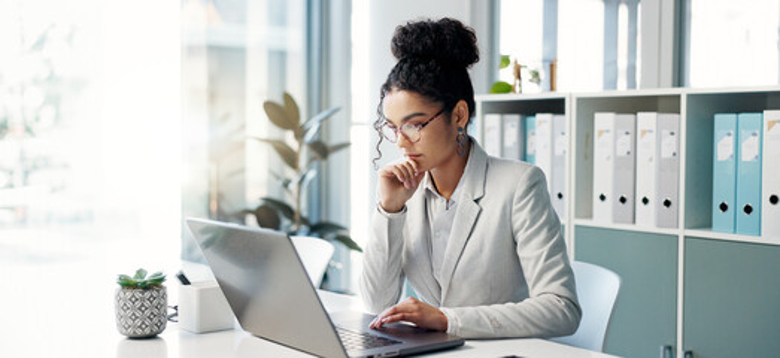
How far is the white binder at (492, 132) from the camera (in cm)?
319.3
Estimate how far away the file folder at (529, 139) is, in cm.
313.7
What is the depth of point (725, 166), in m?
2.62
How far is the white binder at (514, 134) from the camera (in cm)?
315.0
